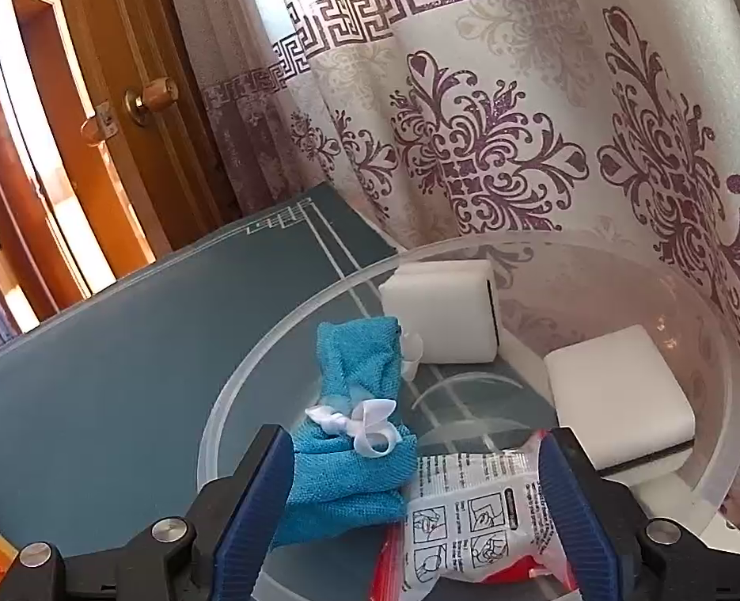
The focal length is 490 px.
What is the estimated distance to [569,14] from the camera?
16.9 centimetres

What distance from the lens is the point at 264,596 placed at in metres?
0.124

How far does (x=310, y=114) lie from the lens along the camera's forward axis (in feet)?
1.735

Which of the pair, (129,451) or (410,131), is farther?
(410,131)

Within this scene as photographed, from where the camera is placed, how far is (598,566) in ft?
0.216

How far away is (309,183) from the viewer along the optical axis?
0.886m

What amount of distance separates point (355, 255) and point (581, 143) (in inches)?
8.38

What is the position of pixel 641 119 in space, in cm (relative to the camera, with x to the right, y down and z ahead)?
(9.7, -6.7, 14.9)

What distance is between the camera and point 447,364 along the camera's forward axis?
0.780 feet

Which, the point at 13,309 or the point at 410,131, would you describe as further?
the point at 13,309

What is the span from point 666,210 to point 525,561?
0.143 meters

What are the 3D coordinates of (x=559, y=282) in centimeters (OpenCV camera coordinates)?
(10.0, -1.0, 24.4)

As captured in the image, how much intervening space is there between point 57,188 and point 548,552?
1.719 m

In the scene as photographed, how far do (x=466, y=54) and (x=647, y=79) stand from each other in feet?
0.373

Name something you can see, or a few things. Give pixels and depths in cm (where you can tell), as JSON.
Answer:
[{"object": "blue cloth", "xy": [351, 476], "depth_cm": 14.5}, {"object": "clear plastic bowl", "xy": [712, 339]}, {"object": "white-and-red packet", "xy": [467, 530], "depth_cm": 13.2}]

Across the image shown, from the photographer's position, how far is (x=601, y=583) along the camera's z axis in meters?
0.063

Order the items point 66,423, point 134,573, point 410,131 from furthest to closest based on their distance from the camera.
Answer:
point 410,131 → point 66,423 → point 134,573

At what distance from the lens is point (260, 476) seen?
95mm
